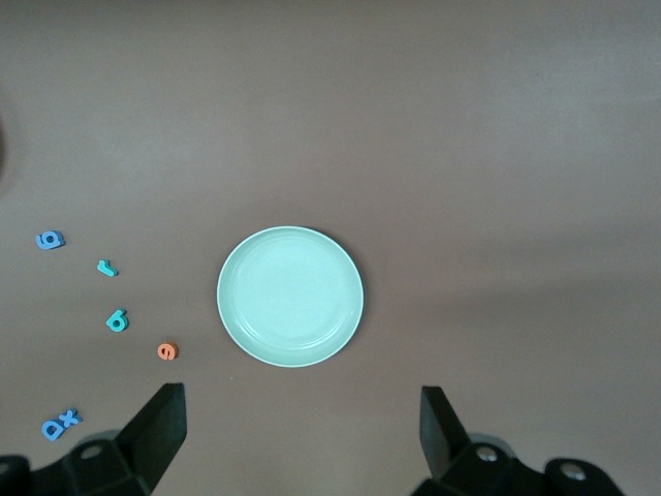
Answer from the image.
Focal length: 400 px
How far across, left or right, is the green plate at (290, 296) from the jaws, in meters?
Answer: left by 0.045 m
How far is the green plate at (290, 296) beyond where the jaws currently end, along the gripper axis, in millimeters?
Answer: 395 mm
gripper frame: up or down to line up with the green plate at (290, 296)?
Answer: down
